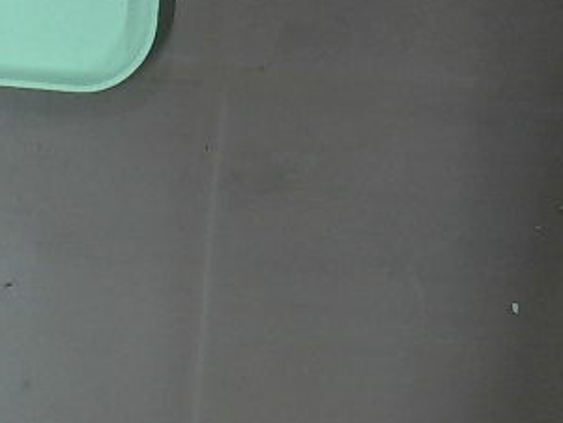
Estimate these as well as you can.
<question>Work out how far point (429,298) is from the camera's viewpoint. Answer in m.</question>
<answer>0.442 meters</answer>
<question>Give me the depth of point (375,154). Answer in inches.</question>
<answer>16.9 inches</answer>
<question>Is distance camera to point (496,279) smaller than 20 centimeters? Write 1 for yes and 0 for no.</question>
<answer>0</answer>
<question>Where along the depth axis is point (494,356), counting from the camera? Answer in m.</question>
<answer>0.451 meters</answer>
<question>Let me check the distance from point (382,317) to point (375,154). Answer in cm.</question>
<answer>8.1 centimeters</answer>
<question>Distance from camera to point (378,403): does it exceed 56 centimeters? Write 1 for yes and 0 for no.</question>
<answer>0</answer>
